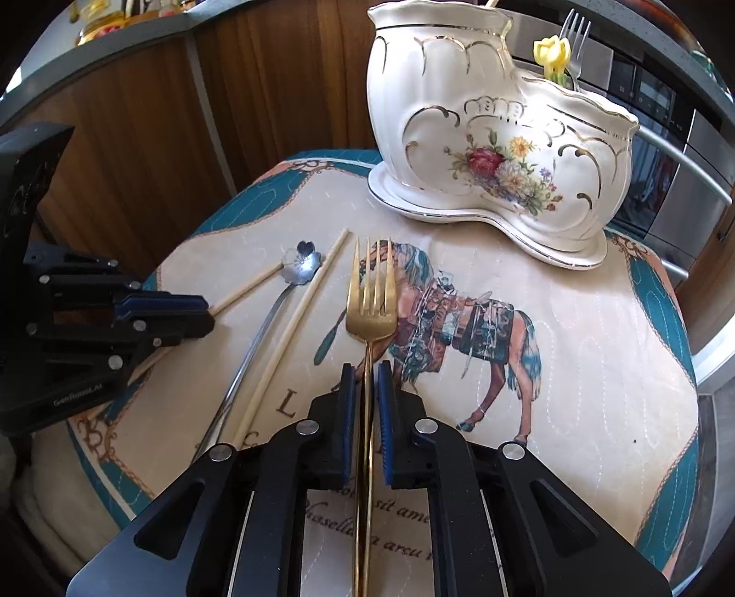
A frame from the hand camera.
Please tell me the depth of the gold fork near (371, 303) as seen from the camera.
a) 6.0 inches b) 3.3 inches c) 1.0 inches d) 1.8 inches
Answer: a
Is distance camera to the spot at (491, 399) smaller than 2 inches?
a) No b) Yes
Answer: a
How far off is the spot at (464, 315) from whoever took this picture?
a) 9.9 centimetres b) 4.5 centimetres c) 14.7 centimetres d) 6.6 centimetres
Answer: c
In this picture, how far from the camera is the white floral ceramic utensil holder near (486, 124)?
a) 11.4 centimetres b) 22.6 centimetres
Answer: a
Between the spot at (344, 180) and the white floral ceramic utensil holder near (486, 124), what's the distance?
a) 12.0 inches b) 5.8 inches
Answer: b
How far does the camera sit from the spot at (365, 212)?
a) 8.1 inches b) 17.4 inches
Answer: a
